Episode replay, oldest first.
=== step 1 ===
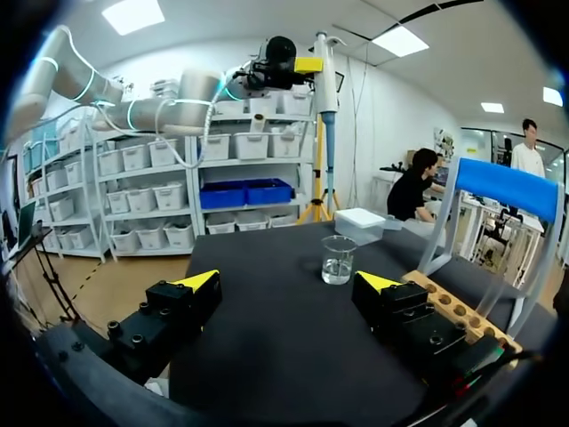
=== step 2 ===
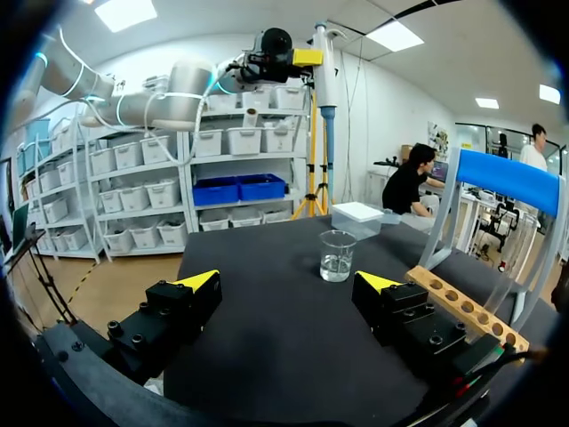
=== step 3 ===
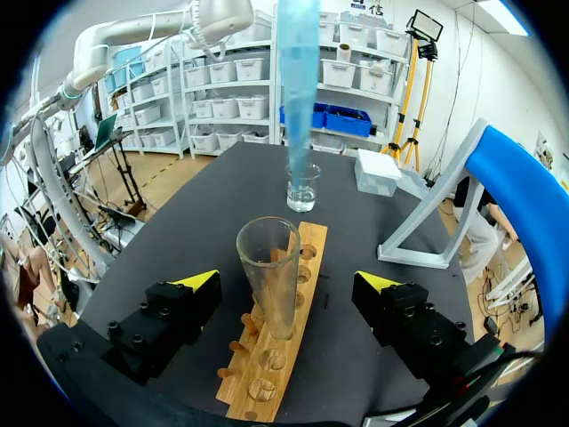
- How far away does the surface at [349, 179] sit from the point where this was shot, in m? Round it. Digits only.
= 0.5
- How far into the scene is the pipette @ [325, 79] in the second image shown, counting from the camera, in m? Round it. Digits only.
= 0.2
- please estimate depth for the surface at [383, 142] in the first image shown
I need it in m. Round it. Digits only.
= 2.6
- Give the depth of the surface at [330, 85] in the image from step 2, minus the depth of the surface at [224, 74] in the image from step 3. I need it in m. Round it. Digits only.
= -1.3
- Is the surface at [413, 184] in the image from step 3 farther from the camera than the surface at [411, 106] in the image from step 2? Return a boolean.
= False
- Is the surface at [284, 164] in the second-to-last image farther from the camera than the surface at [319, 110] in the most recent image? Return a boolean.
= True
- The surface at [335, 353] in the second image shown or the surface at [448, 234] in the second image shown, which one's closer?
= surface at [335, 353] in the second image shown
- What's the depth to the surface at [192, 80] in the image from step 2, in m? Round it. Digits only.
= 0.3
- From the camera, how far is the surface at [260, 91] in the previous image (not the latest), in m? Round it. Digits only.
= 1.5
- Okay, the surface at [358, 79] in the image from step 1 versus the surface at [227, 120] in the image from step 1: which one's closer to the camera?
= surface at [227, 120] in the image from step 1
